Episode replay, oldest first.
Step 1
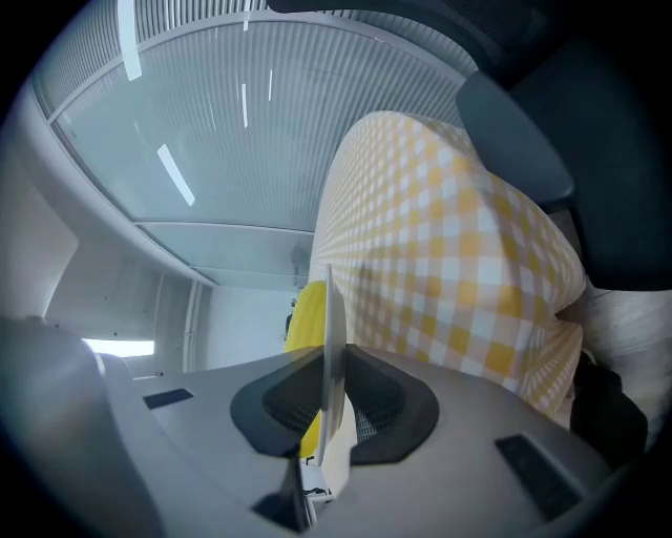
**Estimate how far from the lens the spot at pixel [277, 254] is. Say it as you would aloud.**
one hundred forty-nine centimetres

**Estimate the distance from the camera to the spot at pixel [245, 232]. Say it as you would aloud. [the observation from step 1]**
one hundred eleven centimetres

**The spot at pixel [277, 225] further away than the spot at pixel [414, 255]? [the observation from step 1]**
yep

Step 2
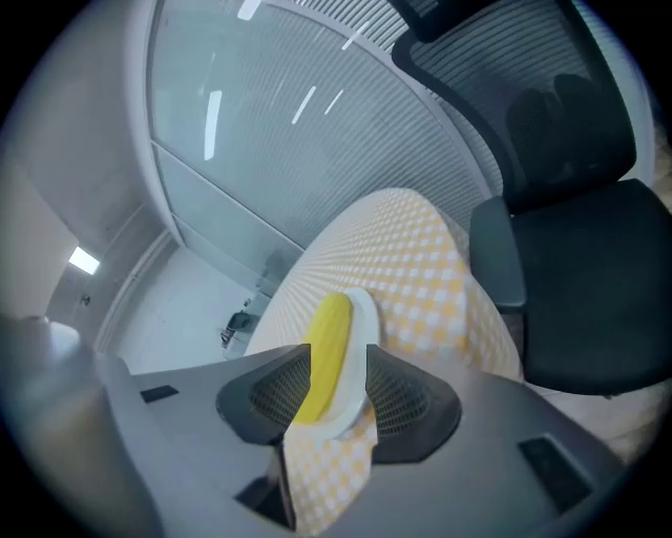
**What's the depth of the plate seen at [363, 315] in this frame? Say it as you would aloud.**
eighteen centimetres

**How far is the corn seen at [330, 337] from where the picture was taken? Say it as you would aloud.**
seventeen centimetres

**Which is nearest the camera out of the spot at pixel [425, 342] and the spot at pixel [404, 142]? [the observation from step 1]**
the spot at pixel [425, 342]

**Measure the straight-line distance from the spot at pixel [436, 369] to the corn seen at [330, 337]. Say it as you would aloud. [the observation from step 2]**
eleven centimetres

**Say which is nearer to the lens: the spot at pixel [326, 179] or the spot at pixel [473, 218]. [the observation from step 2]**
the spot at pixel [473, 218]

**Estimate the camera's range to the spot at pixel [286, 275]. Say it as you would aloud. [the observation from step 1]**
two hundred eleven centimetres

